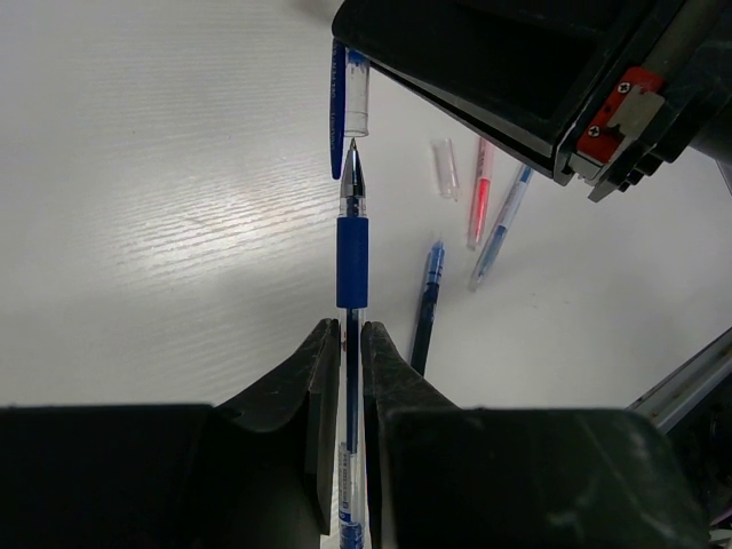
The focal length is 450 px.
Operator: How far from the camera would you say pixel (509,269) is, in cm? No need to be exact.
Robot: Approximately 33 centimeters.
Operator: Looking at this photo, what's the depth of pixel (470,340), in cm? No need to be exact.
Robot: Approximately 30 centimeters.
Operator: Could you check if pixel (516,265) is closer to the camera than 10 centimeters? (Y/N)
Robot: N.
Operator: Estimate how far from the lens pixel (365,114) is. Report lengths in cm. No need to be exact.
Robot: Approximately 15 centimeters.
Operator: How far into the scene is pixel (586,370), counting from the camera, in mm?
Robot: Approximately 344 millimeters.
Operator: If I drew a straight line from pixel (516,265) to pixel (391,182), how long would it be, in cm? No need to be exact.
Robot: Approximately 12 centimeters.
